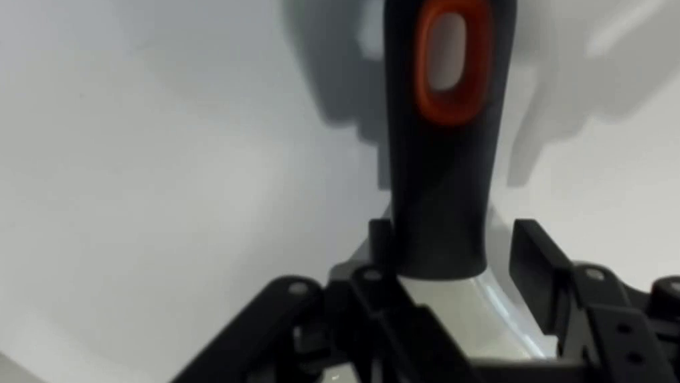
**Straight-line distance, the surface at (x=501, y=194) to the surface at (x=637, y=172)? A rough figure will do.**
Roughly 2 inches

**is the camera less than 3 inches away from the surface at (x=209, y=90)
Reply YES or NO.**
NO

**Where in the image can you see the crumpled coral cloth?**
The camera can't see the crumpled coral cloth from here.

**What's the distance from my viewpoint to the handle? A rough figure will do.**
Roughly 7 inches

